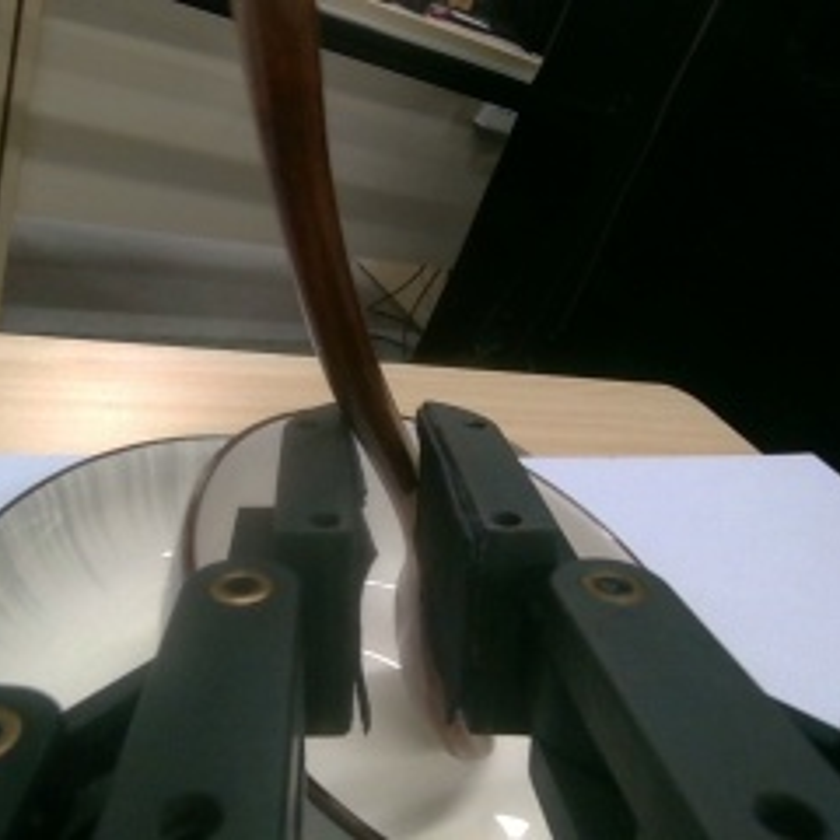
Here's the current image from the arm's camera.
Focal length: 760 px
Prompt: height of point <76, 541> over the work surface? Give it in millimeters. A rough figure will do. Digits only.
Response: 48

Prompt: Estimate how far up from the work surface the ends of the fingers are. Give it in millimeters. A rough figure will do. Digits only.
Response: 140

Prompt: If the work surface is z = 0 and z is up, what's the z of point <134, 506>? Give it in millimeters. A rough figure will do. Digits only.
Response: 49

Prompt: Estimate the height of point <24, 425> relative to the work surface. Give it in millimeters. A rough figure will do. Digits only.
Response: 0

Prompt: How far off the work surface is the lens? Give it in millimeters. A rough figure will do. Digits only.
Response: 209

